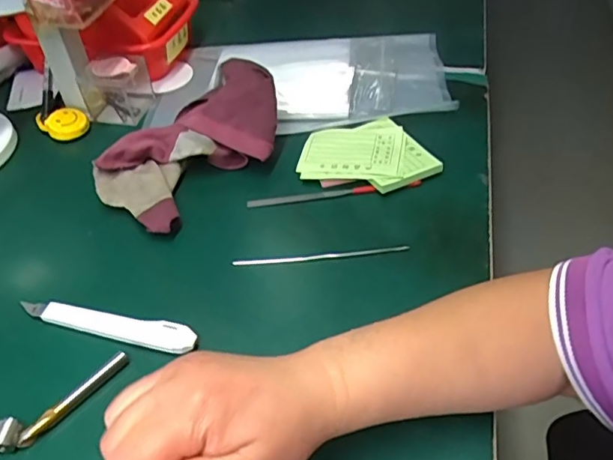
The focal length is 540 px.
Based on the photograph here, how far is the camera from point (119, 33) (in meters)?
0.632

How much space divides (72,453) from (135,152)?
0.889 ft

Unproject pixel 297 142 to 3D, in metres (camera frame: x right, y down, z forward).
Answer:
(-0.009, -0.091, 0.567)

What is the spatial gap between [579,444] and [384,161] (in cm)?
29.4

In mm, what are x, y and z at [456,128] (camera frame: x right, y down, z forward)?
(151, -102, 547)

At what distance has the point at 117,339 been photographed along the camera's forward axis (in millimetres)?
395

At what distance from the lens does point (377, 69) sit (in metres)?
0.626

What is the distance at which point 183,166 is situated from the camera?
526mm

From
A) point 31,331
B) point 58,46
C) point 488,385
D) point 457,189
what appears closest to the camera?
point 488,385

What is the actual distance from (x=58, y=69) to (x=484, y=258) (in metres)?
0.472

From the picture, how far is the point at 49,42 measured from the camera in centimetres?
55.2

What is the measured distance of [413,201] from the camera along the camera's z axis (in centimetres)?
48.2

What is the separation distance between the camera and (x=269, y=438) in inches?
9.59

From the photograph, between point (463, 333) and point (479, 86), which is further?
point (479, 86)

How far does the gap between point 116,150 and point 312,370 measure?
1.072ft

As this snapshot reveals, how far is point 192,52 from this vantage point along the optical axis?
72.3 cm

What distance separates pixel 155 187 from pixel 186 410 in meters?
0.297

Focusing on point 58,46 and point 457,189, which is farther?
point 58,46

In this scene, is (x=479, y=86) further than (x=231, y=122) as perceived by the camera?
Yes

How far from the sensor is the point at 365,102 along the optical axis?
0.572 m

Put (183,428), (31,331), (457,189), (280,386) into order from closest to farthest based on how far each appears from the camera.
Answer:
(183,428), (280,386), (31,331), (457,189)

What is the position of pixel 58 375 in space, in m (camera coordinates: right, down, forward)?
(-0.179, 0.105, 0.390)

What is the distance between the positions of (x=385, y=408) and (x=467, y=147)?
31.2cm
